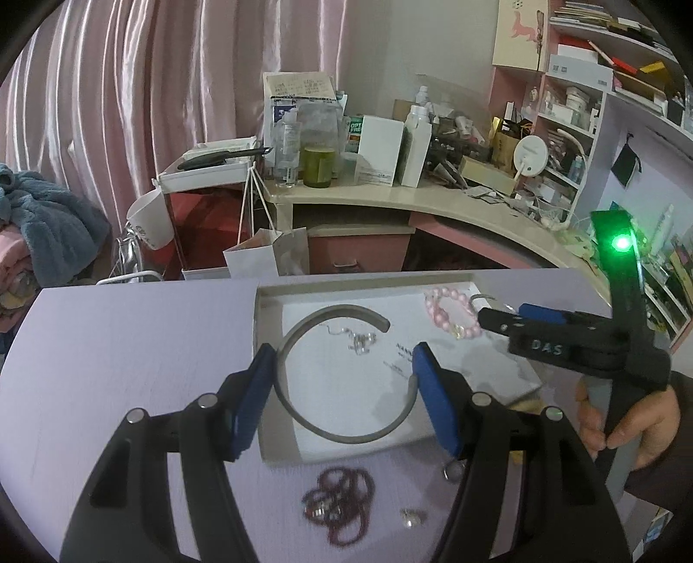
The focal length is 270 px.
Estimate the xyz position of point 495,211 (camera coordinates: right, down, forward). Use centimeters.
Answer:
(45.7, -21.7, 69.9)

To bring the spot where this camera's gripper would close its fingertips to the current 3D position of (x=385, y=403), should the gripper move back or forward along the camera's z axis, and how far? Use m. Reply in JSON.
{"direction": "forward", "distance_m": 0.090}

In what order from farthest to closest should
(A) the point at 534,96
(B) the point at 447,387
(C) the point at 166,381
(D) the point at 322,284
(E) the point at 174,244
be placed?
1. (A) the point at 534,96
2. (E) the point at 174,244
3. (D) the point at 322,284
4. (C) the point at 166,381
5. (B) the point at 447,387

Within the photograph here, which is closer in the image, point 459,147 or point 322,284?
point 322,284

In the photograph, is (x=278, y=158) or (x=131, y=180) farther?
(x=131, y=180)

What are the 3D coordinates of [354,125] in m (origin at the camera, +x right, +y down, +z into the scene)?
(0.025, -0.410, 0.607)

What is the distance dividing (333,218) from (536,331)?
1.970 feet

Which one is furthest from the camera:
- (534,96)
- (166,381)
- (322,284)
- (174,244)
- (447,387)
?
(534,96)

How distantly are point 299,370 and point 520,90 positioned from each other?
141.2 centimetres

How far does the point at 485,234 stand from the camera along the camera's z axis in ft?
2.19

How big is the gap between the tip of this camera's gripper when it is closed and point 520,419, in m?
0.09

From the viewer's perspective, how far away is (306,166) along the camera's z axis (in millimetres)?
585

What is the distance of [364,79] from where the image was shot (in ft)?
2.42

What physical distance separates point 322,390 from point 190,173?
475 millimetres

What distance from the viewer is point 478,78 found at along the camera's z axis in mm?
775

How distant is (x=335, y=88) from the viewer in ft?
2.02

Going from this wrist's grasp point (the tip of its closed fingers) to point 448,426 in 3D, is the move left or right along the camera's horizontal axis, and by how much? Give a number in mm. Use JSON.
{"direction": "right", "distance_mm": 32}

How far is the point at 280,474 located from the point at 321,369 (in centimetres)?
10.7

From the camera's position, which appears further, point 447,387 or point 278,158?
point 278,158

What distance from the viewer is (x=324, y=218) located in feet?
2.20

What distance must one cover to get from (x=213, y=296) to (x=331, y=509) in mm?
264

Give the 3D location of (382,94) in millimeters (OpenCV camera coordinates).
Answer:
(138, -692, 794)

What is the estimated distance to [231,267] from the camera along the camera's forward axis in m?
0.55

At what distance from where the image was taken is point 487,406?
0.07 metres

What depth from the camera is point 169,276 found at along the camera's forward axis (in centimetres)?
58.2

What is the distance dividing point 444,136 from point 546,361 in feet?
3.04

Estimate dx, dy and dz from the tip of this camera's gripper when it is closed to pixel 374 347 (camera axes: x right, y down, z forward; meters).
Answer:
(0.030, 0.032, 0.138)
